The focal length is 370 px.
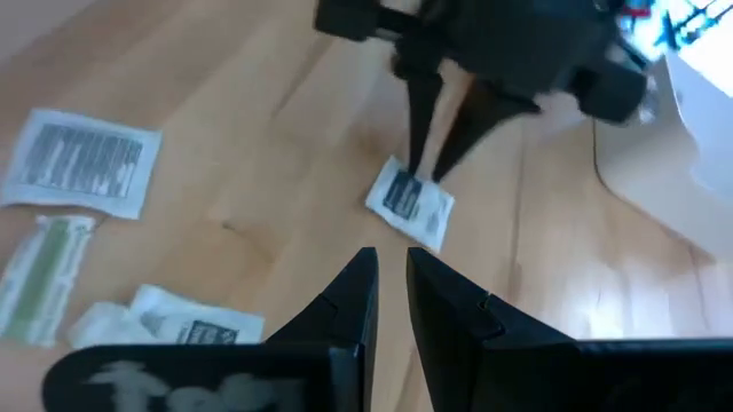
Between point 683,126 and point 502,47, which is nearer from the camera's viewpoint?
point 502,47

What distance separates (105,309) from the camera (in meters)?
0.15

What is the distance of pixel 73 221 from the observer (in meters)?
0.16

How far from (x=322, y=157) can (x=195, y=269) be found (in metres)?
0.10

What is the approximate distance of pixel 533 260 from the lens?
0.884ft

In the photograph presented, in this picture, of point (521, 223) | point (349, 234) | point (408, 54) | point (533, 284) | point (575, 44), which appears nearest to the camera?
point (575, 44)

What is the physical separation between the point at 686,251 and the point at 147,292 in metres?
0.46

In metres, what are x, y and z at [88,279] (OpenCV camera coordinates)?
(-0.116, 0.032, 0.156)

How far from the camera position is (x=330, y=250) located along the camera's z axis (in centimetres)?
20.8

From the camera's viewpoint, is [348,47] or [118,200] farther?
[348,47]

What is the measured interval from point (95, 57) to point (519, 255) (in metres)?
0.29

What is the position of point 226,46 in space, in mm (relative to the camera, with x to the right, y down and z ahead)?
(-91, -103, 243)

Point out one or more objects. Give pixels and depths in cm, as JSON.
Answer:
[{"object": "packet", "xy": [409, 205], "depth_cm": 24.5}]

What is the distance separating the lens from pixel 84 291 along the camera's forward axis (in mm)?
153

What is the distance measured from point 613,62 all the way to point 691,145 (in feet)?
0.55

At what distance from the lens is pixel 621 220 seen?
339mm

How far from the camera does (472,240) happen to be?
254 mm

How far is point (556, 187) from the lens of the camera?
1.053 ft
